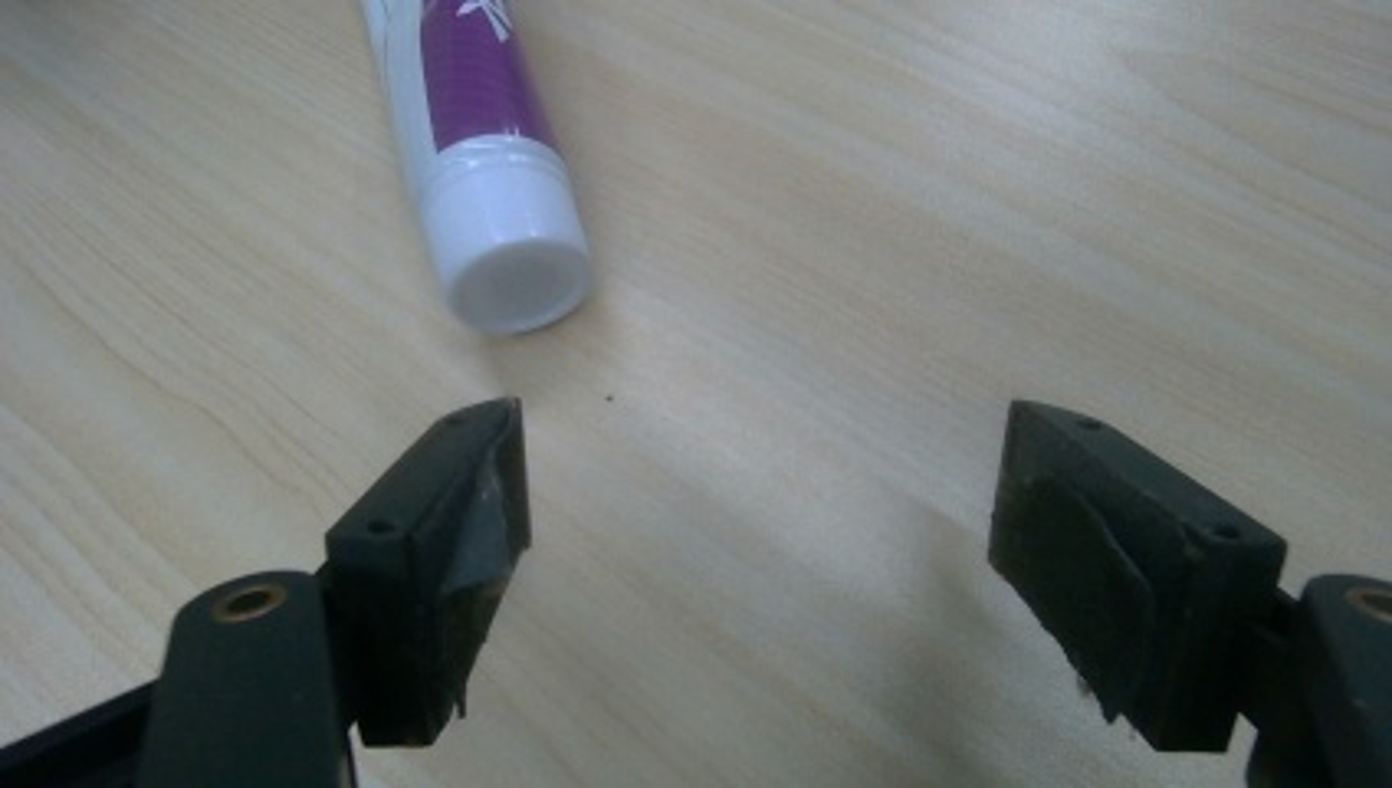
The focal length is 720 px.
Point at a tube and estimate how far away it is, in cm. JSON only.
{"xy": [480, 159], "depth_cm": 12.1}
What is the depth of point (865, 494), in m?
0.126
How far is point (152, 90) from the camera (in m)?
0.180
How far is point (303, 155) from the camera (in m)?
0.167
